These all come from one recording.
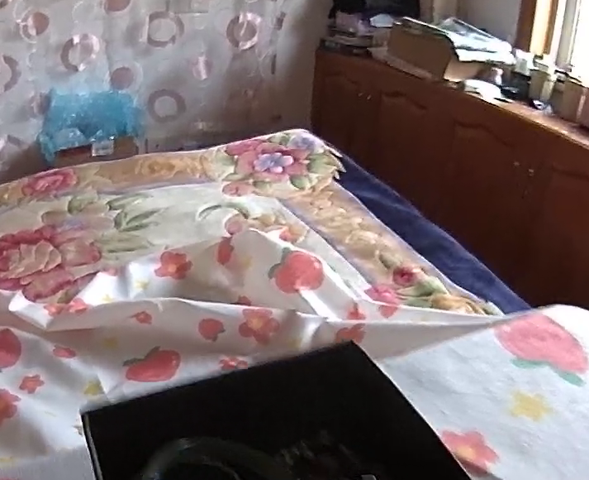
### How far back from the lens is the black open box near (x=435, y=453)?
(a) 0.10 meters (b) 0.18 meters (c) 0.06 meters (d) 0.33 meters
b

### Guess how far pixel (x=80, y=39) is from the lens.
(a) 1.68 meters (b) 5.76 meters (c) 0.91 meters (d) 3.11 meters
a

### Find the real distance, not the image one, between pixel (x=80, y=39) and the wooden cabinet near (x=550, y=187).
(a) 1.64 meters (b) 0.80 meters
a

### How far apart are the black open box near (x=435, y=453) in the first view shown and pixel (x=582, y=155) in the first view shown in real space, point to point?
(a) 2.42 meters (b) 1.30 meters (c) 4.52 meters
b

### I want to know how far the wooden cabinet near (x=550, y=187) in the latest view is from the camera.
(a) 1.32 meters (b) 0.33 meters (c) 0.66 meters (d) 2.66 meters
a

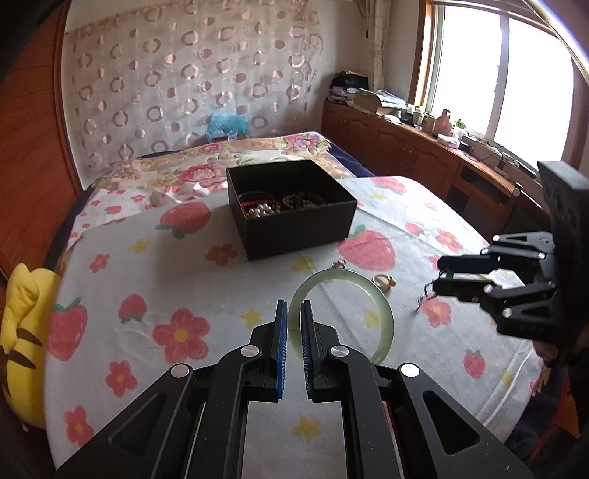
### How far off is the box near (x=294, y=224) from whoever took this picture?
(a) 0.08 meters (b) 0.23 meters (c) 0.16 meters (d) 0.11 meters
b

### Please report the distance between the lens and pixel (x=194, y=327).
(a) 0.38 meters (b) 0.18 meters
b

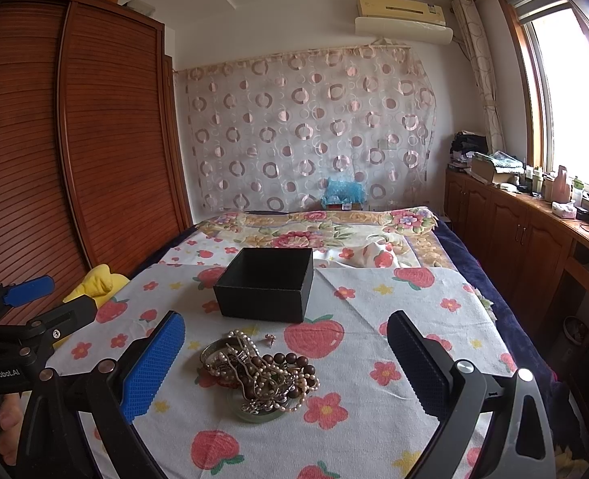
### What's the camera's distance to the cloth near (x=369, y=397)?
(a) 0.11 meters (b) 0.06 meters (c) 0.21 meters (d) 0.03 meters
c

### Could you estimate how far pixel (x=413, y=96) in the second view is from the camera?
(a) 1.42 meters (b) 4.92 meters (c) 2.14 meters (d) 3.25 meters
a

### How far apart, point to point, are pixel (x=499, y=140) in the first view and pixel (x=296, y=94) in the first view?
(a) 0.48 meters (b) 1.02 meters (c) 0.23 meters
b

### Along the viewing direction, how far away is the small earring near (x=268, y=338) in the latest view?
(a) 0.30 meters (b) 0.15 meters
a

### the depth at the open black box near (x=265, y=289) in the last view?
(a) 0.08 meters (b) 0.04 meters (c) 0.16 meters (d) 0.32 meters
d

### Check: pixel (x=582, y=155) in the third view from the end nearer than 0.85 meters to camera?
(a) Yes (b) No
b

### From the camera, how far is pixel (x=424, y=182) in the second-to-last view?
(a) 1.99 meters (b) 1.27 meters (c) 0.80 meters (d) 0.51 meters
b

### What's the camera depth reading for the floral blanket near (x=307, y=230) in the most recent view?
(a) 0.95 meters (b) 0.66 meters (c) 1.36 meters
c

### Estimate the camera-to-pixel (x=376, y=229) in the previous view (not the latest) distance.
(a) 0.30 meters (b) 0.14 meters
a

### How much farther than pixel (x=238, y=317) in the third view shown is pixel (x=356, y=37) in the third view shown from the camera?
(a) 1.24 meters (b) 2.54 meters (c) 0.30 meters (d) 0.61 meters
a

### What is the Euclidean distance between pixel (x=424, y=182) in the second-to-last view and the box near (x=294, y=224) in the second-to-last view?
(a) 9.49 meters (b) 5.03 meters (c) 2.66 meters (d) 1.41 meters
d

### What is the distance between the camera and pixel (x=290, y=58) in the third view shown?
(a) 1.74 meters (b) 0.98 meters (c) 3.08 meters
a

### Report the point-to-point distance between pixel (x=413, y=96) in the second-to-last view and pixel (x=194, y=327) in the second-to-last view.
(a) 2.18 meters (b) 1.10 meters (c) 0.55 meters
a

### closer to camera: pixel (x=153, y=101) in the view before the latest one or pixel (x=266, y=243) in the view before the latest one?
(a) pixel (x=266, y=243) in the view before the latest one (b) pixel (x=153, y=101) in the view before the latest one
a

